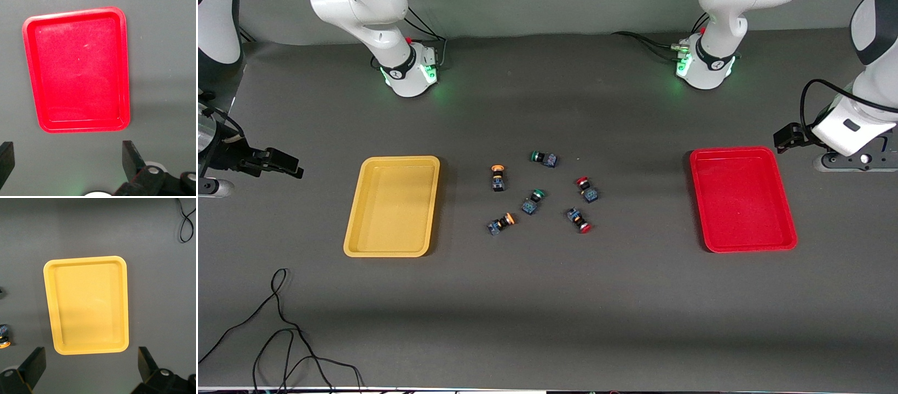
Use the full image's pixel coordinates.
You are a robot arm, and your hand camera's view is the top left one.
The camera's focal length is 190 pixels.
The axial distance from the jaws to the red tray at x=79, y=69 is 36 cm.
Pointing the fingers straight at the red tray at x=79, y=69 calls for a shift of 1 cm to the right and 7 cm up.
